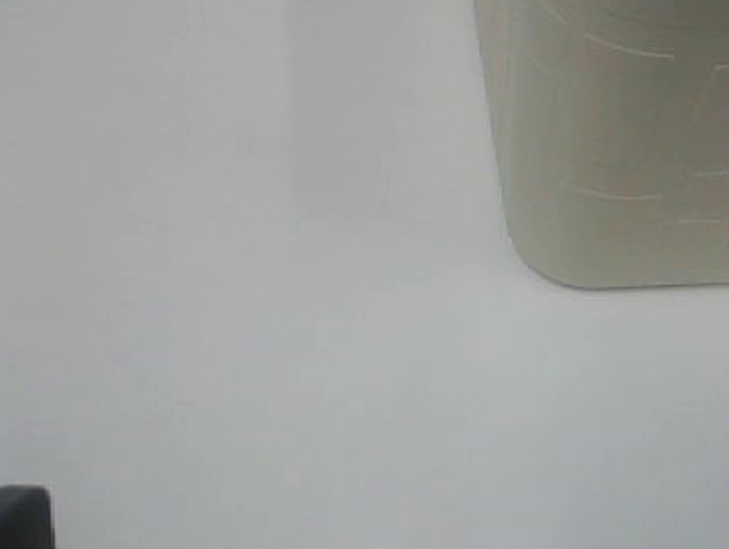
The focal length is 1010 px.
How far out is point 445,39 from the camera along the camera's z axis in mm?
464

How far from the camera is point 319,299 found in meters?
0.387

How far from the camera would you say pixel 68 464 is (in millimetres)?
351

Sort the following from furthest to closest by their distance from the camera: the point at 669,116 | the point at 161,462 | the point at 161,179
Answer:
the point at 161,179 → the point at 161,462 → the point at 669,116

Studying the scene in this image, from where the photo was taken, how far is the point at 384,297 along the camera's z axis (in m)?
0.387

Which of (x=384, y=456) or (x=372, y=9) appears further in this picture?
(x=372, y=9)

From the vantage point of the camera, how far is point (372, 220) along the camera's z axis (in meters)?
0.408

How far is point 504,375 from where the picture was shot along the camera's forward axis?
1.206ft

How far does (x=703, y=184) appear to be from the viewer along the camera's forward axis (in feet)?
1.027

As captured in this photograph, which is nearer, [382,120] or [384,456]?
[384,456]

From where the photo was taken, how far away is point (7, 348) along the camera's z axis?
1.235ft

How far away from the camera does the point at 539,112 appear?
0.305 m

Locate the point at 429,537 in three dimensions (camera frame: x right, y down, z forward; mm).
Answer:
(22, 87, 334)

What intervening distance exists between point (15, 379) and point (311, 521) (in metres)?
0.119

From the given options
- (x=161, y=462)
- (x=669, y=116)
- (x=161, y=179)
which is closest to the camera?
(x=669, y=116)

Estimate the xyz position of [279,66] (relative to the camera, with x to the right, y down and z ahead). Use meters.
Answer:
(-0.037, -0.092, 0.455)

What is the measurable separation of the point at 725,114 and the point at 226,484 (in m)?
0.198

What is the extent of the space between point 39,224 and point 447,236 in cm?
15.9

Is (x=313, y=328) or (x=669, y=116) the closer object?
(x=669, y=116)

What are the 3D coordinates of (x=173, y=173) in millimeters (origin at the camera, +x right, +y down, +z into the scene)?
(-77, -41, 421)

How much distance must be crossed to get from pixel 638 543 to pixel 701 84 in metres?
0.154

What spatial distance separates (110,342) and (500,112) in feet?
0.545
